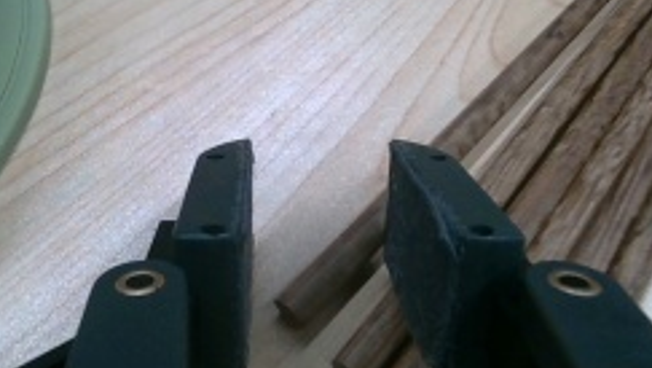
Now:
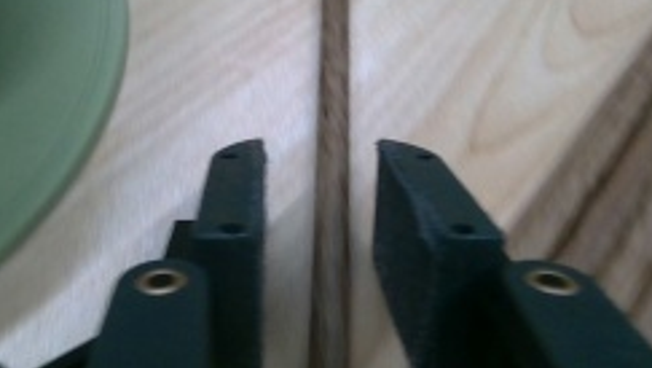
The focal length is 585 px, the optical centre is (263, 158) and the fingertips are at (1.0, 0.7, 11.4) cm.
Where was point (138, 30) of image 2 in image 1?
[58, 52]
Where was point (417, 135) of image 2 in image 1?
[325, 163]
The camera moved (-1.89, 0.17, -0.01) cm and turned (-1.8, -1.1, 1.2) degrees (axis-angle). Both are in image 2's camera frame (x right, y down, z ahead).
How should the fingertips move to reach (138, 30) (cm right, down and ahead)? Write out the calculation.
In image 1: (58, 52)
Lens distortion: small
With the camera's turn undone = (58, 52) rotated by (1.8, 1.1, -1.2) degrees = (67, 38)
Shift in x = 67 - 138 = -71 px
Pixels from centre = 67 - 263 = -196 px
Depth = (focal length * move right - pixels from centre * move ahead) / shift = (585 * (-1.89) - (-196) * (-0.01)) / (-71) = (-1105.65 - 1.96) / (-71) = -1107.61 / (-71) = 15.6 cm
Right of the camera = (x - centre x) * depth / focal length = (138 - 263) * 15.6 / 585 = -3.3 cm
Down from the camera = (y - centre y) * depth / focal length = (30 - 158) * 15.6 / 585 = -3.4 cm
From the fingertips = (right, down, depth) - fingertips = (-3.3, -3.4, 15.6) - (1.0, 0.7, 11.4) = (-4.3, -4.1, 4.2) cm
Would the fingertips close on that exact spot? no
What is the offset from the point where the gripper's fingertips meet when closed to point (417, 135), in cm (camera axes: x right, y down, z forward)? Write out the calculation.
In image 1: (325, 163)
Lens distortion: small
With the camera's turn undone = (325, 163) rotated by (1.8, 1.1, -1.2) degrees = (336, 143)
Shift in x = 336 - 417 = -81 px
Pixels from centre = 336 - 263 = 73 px
Depth = (focal length * move right - pixels from centre * move ahead) / shift = (585 * (-1.89) - 73 * (-0.01)) / (-81) = (-1105.65 - (-0.73)) / (-81) = -1104.92 / (-81) = 13.6 cm
Right of the camera = (x - centre x) * depth / focal length = (417 - 263) * 13.6 / 585 = 3.6 cm
Down from the camera = (y - centre y) * depth / focal length = (135 - 158) * 13.6 / 585 = -0.5 cm
From the fingertips = (right, down, depth) - fingertips = (3.6, -0.5, 13.6) - (1.0, 0.7, 11.4) = (2.6, -1.2, 2.2) cm
Would the fingertips close on that exact spot? no
